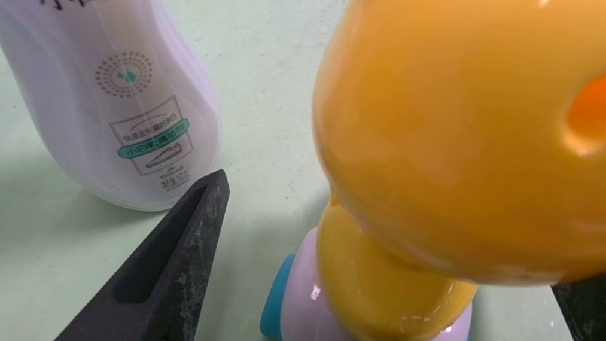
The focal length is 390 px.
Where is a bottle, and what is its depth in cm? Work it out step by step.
Position in the image: (118, 91)
Edge pixels: (30, 113), (178, 31)
Size in pixels = √((178 - 30)² + (113 - 31)²) = 169 px
True size ≈ 4.0 cm
Depth = focal length × true size / size in pixels = 390 × 4.0 / 169 = 9.2 cm
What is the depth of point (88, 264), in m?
0.123
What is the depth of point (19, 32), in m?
0.070
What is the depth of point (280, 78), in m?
0.171
